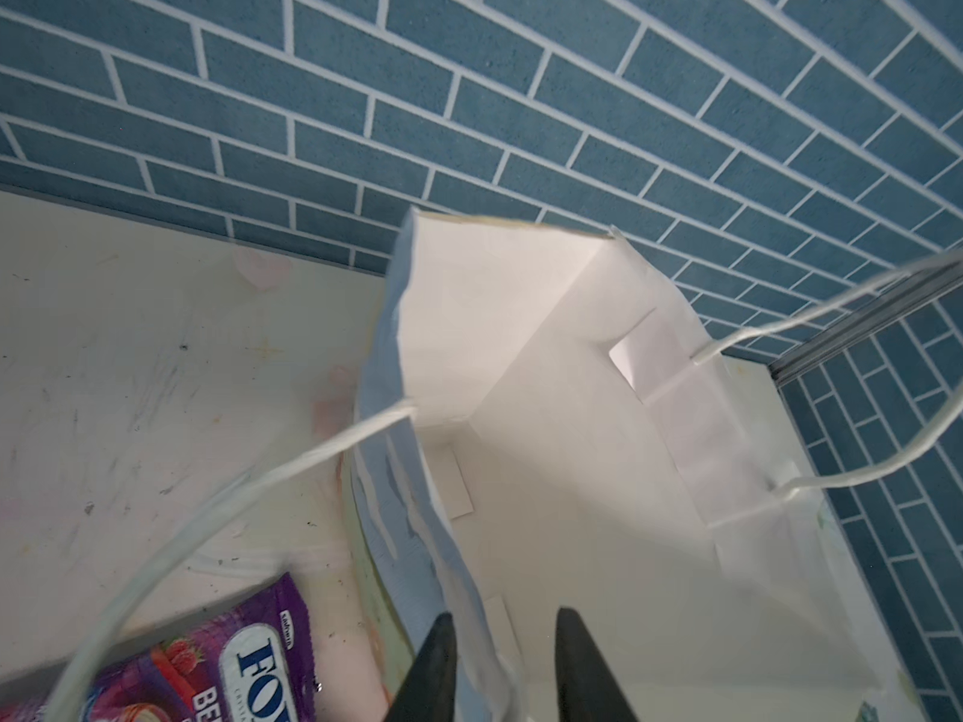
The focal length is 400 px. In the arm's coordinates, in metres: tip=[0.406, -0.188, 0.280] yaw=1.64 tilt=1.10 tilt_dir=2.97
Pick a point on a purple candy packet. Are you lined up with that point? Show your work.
Purple candy packet: at (236, 670)
Going straight down, the gripper lands at: (491, 619)
Offset right in the picture ≈ -0.071 m
Offset up in the picture ≈ -0.011 m
Picture right, in the arm's axes = (cos(yaw), sin(yaw)) = (cos(1.64), sin(1.64)) = (-0.069, 0.998)
Picture up, in the arm's axes = (-sin(yaw), cos(yaw)) = (-0.998, -0.069)
Move = offset right × picture right + offset up × picture up = -0.071 × (-0.069, 0.998) + (-0.011) × (-0.998, -0.069) = (0.016, -0.070) m
Goal = tip + move = (0.406, -0.188) + (0.016, -0.070) = (0.422, -0.258) m
Distance to move = √(0.016² + (-0.070)²) = 0.072 m
Lined up (within 0.02 m)? 0.072 ≥ 0.02, so no
